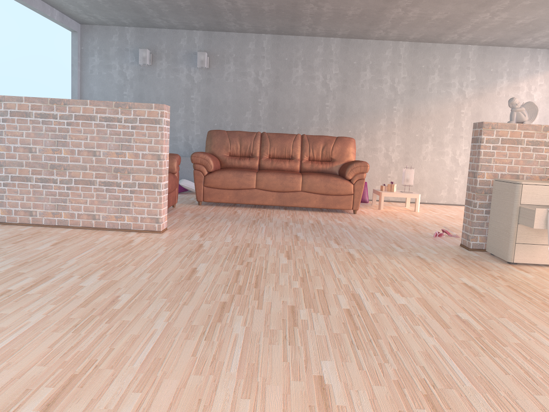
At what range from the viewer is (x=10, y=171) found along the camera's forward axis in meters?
3.91

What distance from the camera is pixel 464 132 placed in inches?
292

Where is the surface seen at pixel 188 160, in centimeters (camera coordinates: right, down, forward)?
(-132, -71, 735)

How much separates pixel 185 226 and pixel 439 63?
5.05 meters

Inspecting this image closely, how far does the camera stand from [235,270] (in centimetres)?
291

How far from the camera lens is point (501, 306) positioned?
2488mm

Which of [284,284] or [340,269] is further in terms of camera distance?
[340,269]

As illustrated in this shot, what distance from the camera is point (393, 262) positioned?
3.36 meters

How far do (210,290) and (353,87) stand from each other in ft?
18.3

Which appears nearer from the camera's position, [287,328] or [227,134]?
[287,328]

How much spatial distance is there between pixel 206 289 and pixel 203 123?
5.31 meters

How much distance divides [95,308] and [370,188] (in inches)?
234

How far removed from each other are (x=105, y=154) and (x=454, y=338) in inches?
118

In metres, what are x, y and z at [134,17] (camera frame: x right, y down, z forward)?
(-1.97, -2.66, 6.71)

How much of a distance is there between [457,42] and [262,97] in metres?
3.04

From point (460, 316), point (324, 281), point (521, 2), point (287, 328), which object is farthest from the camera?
point (521, 2)

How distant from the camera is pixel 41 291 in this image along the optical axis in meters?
2.32

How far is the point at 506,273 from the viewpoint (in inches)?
127

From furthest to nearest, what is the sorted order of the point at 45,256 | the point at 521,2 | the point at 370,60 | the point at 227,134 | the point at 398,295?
the point at 370,60, the point at 227,134, the point at 521,2, the point at 45,256, the point at 398,295

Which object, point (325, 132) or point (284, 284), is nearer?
point (284, 284)

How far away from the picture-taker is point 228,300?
2.35m

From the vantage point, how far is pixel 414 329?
2090 millimetres

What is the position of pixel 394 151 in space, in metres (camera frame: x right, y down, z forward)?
(1.89, -0.85, 7.47)
